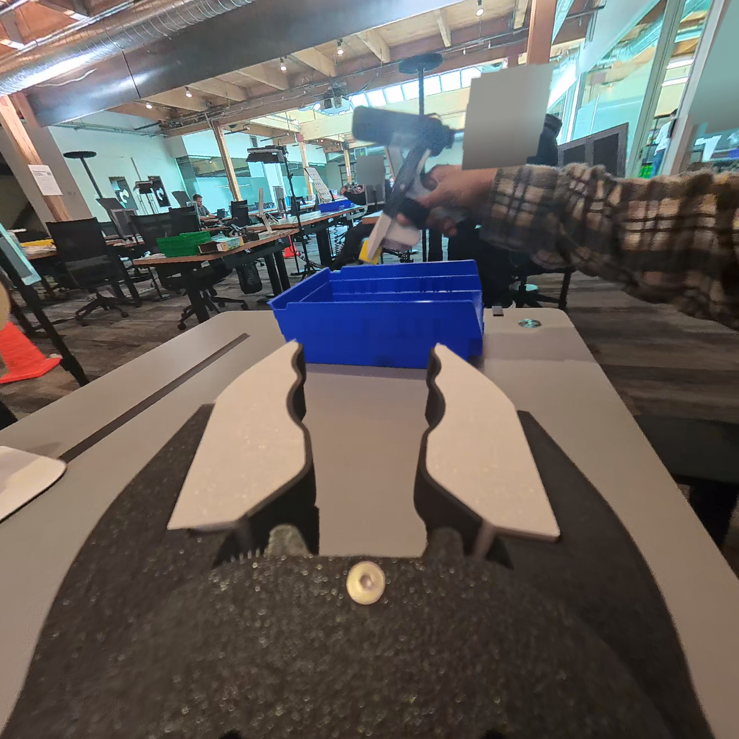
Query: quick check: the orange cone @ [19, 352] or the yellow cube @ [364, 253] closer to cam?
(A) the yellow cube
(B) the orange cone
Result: (A)
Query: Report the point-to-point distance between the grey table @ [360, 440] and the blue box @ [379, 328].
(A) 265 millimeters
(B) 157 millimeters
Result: (B)
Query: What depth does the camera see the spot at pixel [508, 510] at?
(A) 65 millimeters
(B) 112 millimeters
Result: (A)
